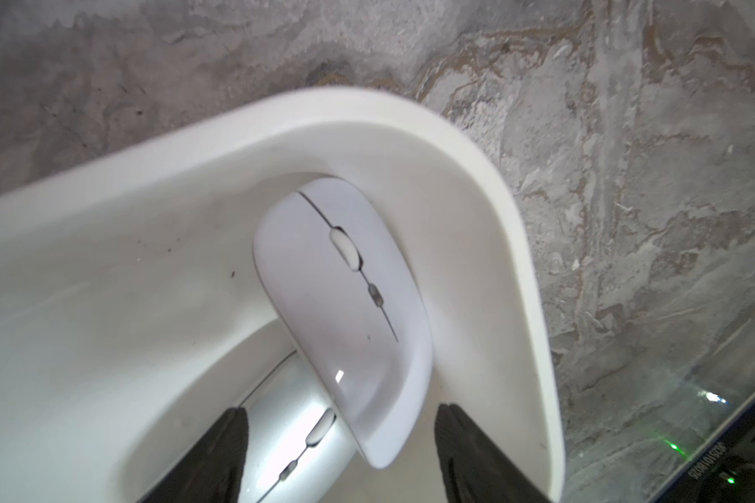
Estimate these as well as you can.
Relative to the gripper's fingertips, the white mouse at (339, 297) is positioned 0.0 inches to the left, 1.2 inches up and 0.8 inches forward.
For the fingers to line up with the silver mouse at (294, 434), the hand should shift 0.8 inches to the left.
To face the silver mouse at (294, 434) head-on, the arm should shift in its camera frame down.
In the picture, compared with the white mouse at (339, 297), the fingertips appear lower.
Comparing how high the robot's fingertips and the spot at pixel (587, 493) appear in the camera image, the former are higher.
